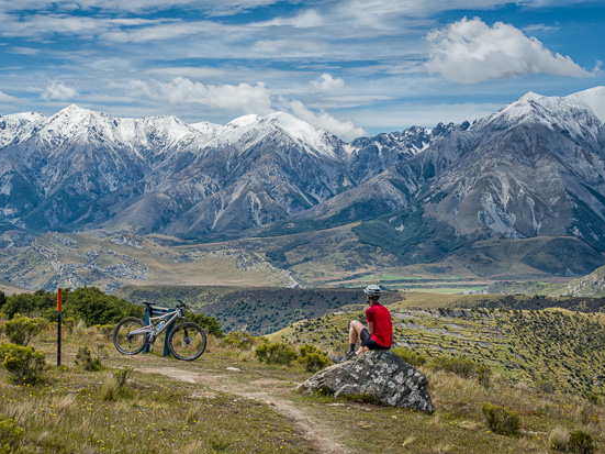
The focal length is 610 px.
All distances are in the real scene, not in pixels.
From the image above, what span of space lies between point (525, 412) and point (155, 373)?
14.2 meters

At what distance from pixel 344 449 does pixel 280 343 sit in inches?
704

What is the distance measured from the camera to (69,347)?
2717cm

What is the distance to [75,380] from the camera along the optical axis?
18.3 m

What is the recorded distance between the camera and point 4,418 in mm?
11425

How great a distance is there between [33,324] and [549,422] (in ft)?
70.0

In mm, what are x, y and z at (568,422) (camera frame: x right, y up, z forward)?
(9729, -7189, 23048)

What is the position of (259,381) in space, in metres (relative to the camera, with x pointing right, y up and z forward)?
(-1.63, -5.88, 23.03)

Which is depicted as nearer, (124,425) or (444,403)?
(124,425)

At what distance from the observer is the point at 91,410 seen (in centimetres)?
1400

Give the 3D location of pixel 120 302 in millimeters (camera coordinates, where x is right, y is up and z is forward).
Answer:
(-16967, -7072, 55707)

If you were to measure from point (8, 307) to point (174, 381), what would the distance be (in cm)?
3910

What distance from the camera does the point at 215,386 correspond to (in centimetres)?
2083

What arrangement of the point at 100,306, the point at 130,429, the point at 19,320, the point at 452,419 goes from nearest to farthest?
the point at 130,429 → the point at 452,419 → the point at 19,320 → the point at 100,306

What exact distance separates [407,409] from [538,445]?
387cm

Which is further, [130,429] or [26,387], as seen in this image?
[26,387]

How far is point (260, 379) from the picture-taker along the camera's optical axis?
23.6 metres

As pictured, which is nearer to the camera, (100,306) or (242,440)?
(242,440)

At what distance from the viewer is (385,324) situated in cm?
2061

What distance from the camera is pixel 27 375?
17299mm

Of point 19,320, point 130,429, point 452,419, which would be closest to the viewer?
point 130,429

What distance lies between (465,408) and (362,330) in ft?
15.5

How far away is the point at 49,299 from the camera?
5809 cm
